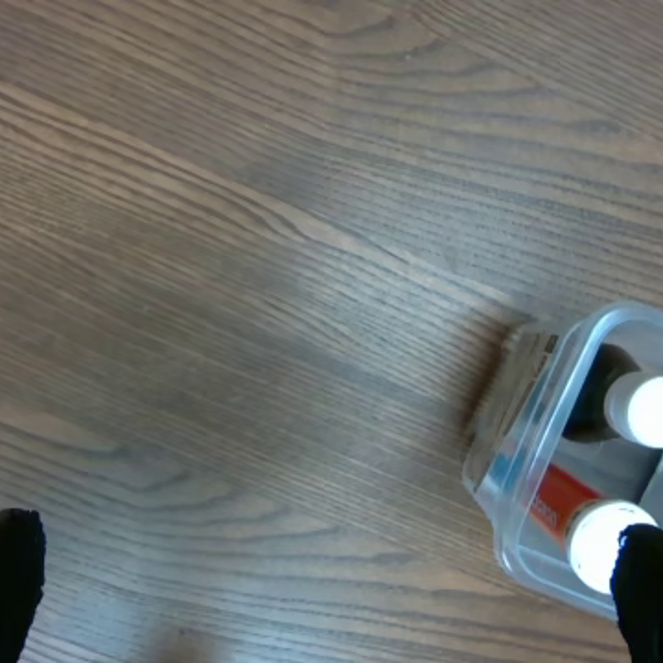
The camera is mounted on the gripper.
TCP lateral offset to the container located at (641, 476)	7.7 inches to the right.
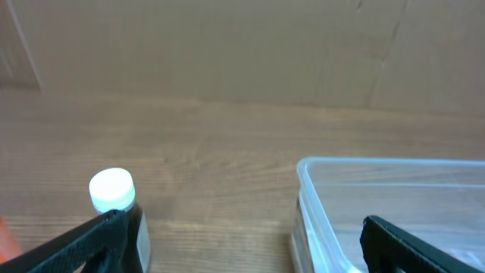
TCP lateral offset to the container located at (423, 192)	8.6 inches to the right.
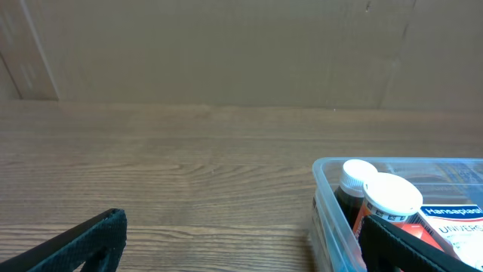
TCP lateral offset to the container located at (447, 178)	9.0 inches to the right.
